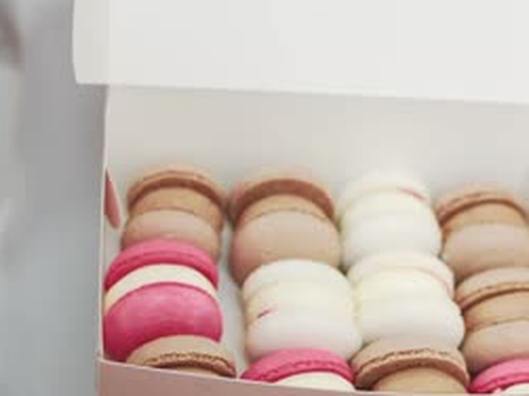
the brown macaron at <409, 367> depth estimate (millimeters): 641
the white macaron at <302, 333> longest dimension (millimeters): 45
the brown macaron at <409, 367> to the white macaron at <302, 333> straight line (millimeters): 45
